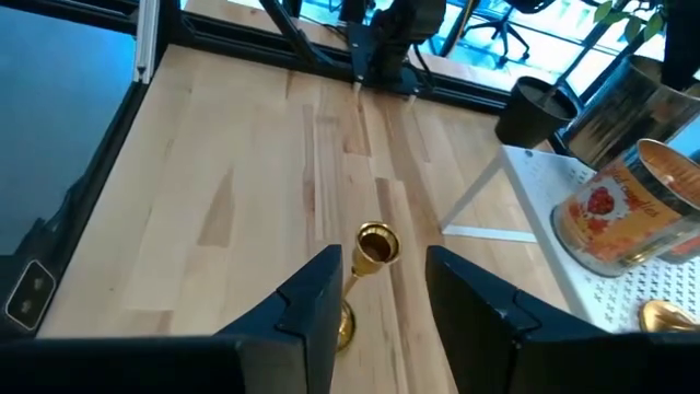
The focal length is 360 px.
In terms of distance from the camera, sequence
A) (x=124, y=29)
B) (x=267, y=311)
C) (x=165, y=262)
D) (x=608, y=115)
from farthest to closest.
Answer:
(x=124, y=29), (x=165, y=262), (x=608, y=115), (x=267, y=311)

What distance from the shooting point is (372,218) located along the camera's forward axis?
460 millimetres

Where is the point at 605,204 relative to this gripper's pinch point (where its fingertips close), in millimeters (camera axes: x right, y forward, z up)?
(179, 159, 14)

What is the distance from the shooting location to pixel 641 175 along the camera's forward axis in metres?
0.25

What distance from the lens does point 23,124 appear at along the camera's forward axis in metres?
0.39

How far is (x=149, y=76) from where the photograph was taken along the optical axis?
0.49 metres

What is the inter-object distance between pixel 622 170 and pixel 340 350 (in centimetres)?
28.3

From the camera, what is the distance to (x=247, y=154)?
46.2 centimetres

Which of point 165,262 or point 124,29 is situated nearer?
point 165,262

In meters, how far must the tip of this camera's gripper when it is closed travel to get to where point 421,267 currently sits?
0.34

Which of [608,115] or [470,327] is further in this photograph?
[608,115]

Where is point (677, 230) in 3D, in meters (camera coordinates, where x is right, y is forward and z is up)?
(0.213, 0.233, -0.022)

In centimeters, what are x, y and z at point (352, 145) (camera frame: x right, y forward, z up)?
(-0.7, 53.6, 8.0)

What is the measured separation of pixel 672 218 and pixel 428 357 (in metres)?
0.24

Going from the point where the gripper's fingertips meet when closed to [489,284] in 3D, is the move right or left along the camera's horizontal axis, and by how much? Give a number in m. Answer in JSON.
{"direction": "right", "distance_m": 0.018}

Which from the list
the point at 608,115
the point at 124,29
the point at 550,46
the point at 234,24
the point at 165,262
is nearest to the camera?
the point at 608,115

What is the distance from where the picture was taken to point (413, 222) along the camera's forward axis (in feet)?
1.56

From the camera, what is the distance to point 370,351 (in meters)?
0.35

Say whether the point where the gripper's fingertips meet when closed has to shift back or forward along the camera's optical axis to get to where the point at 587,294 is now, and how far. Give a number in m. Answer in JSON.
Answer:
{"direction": "forward", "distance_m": 0.165}

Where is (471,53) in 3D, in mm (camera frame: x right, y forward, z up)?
(987, 3035, 1245)

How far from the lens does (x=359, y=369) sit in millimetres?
339

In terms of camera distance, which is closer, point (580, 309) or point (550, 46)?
point (580, 309)

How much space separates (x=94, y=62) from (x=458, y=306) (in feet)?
1.93

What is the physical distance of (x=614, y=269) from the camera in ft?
0.91

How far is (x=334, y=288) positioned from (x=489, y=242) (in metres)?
0.46

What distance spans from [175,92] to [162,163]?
134 mm

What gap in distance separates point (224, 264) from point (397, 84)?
1.444ft
